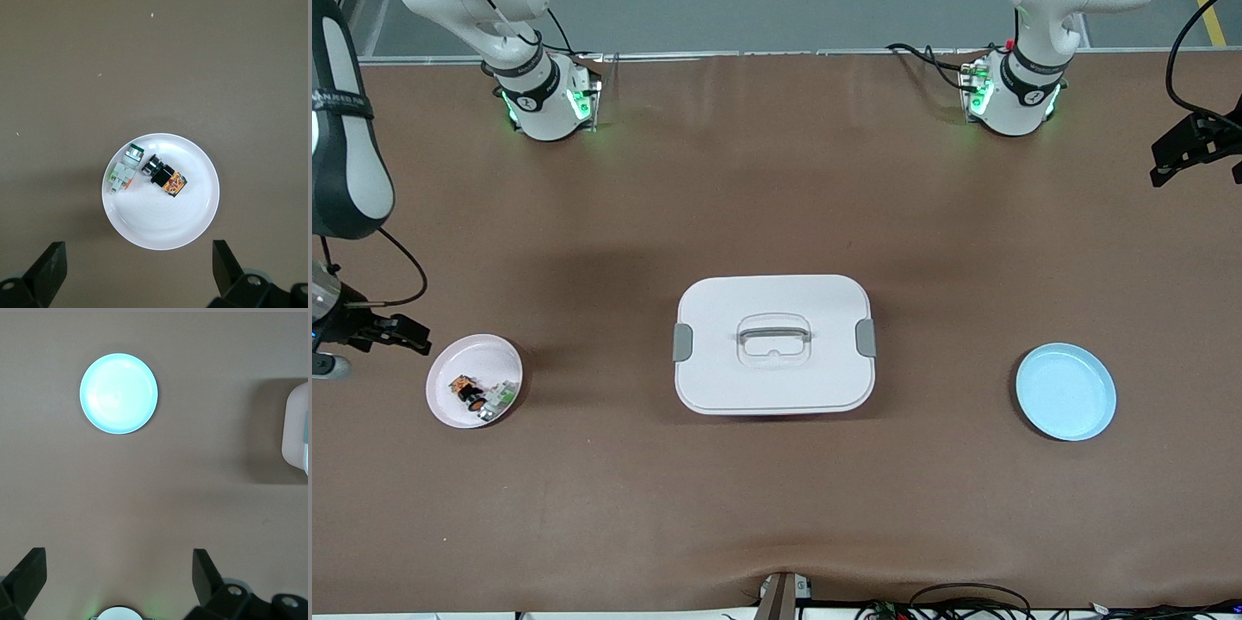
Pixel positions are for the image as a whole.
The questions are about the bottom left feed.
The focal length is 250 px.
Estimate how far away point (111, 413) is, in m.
0.609
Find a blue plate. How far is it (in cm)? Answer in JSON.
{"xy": [119, 393], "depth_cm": 59.9}
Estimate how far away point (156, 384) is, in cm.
59.8
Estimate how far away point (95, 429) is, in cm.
62.3
